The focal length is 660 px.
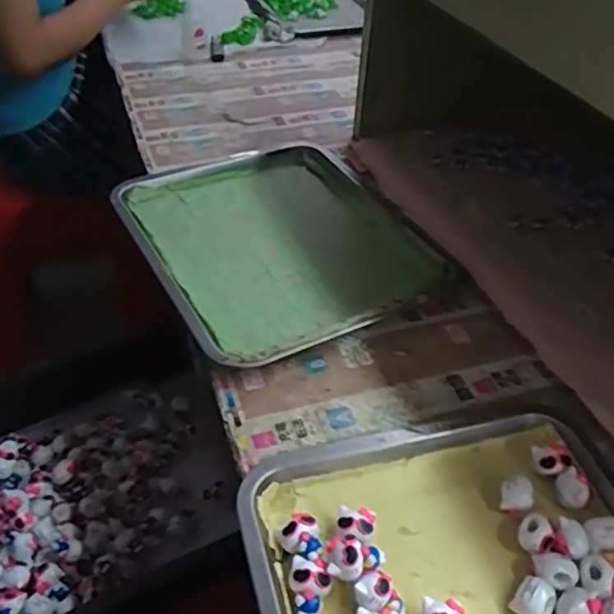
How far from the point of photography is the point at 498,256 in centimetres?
63.5

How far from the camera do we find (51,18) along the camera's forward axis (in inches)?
40.00

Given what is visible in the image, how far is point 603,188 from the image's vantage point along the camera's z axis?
0.718 m

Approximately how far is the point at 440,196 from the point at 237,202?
0.223 meters

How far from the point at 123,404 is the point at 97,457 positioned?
0.074m

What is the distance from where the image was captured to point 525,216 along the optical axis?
685 millimetres

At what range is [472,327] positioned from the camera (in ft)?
1.900

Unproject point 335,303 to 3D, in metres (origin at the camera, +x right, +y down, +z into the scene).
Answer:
(0.026, -0.003, 0.598)

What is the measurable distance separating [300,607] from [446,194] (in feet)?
1.585

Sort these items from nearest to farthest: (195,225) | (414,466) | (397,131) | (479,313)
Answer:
(414,466)
(479,313)
(195,225)
(397,131)

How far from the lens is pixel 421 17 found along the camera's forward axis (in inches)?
29.68

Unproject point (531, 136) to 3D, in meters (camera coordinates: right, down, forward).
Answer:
(0.279, -0.212, 0.816)

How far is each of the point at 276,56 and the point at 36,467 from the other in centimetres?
71.1

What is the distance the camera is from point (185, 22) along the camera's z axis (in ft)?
3.395

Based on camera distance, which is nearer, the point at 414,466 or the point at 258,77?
the point at 414,466

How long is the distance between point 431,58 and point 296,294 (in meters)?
0.375

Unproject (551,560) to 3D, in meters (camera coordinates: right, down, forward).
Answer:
(0.152, 0.158, 0.408)

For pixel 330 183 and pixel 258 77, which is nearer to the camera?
pixel 330 183

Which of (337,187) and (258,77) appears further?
(258,77)

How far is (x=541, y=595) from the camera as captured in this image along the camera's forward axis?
0.386 meters

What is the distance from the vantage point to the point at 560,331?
57.2cm

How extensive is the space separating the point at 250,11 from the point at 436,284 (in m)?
0.780

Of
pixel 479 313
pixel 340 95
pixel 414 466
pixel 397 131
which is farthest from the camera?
pixel 340 95
